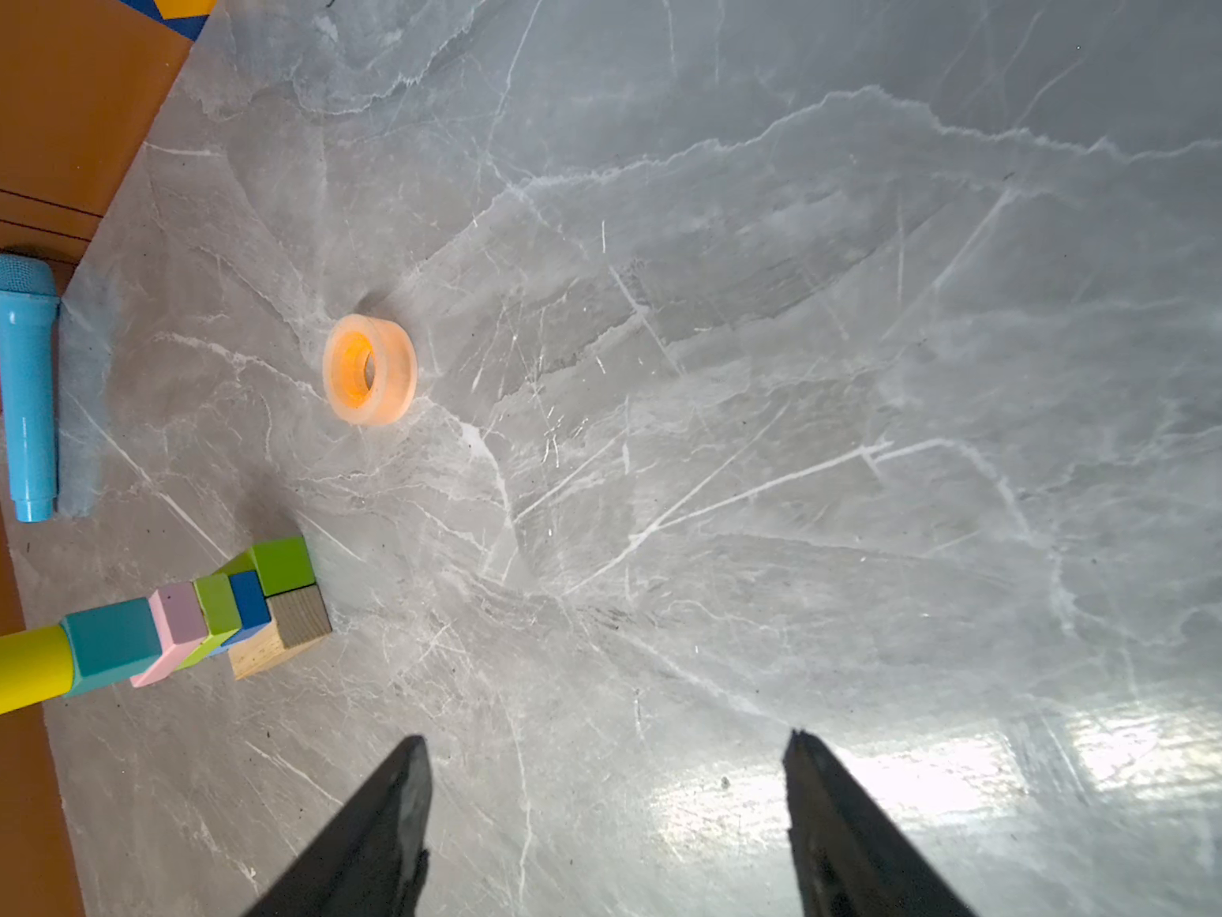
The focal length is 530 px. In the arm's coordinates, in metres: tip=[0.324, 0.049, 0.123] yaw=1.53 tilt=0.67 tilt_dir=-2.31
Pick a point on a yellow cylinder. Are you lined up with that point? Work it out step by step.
Yellow cylinder: at (16, 672)
Spot straight below the gripper: (764, 594)
Gap right in the image ≈ -0.283 m
Gap up in the image ≈ -0.041 m
Image right, in the arm's axes = (cos(yaw), sin(yaw)) = (cos(1.53), sin(1.53)) = (0.041, 0.999)
Image up, in the arm's axes = (-sin(yaw), cos(yaw)) = (-0.999, 0.041)
Move = gap right · image right + gap up · image up = -0.283 · (0.041, 0.999) + (-0.041) · (-0.999, 0.041) = (0.029, -0.284) m
Target = tip + move = (0.324, 0.049) + (0.029, -0.284) = (0.353, -0.235) m
Length of the move = √(0.029² + (-0.284)²) = 0.285 m
Lined up (within 0.02 m)? 0.285 ≥ 0.02, so no
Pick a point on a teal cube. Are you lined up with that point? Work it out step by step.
Teal cube: at (111, 640)
Spot straight below the gripper: (764, 594)
Gap right in the image ≈ -0.280 m
Gap up in the image ≈ -0.037 m
Image right, in the arm's axes = (cos(yaw), sin(yaw)) = (cos(1.53), sin(1.53)) = (0.041, 0.999)
Image up, in the arm's axes = (-sin(yaw), cos(yaw)) = (-0.999, 0.041)
Move = gap right · image right + gap up · image up = -0.280 · (0.041, 0.999) + (-0.037) · (-0.999, 0.041) = (0.025, -0.281) m
Target = tip + move = (0.324, 0.049) + (0.025, -0.281) = (0.349, -0.232) m
Length of the move = √(0.025² + (-0.281)²) = 0.282 m
Lined up (within 0.02 m)? 0.282 ≥ 0.02, so no
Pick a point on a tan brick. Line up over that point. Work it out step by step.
Tan brick: at (283, 633)
Spot straight below the gripper: (764, 594)
Gap right in the image ≈ -0.258 m
Gap up in the image ≈ -0.051 m
Image right, in the arm's axes = (cos(yaw), sin(yaw)) = (cos(1.53), sin(1.53)) = (0.041, 0.999)
Image up, in the arm's axes = (-sin(yaw), cos(yaw)) = (-0.999, 0.041)
Move = gap right · image right + gap up · image up = -0.258 · (0.041, 0.999) + (-0.051) · (-0.999, 0.041) = (0.040, -0.260) m
Target = tip + move = (0.324, 0.049) + (0.040, -0.260) = (0.364, -0.211) m
Length of the move = √(0.040² + (-0.260)²) = 0.263 m
Lined up to begin with (within 0.02 m)? 0.263 ≥ 0.02, so no
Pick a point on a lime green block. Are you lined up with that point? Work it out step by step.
Lime green block: at (279, 565)
Spot straight below the gripper: (764, 594)
Gap right in the image ≈ -0.274 m
Gap up in the image ≈ -0.019 m, ignoring height (the point only appears above the landing spot because of the viewpoint)
Image right, in the arm's axes = (cos(yaw), sin(yaw)) = (cos(1.53), sin(1.53)) = (0.041, 0.999)
Image up, in the arm's axes = (-sin(yaw), cos(yaw)) = (-0.999, 0.041)
Move = gap right · image right + gap up · image up = -0.274 · (0.041, 0.999) + (-0.019) · (-0.999, 0.041) = (0.008, -0.275) m
Target = tip + move = (0.324, 0.049) + (0.008, -0.275) = (0.332, -0.226) m
Length of the move = √(0.008² + (-0.275)²) = 0.275 m
Lined up (within 0.02 m)? 0.275 ≥ 0.02, so no
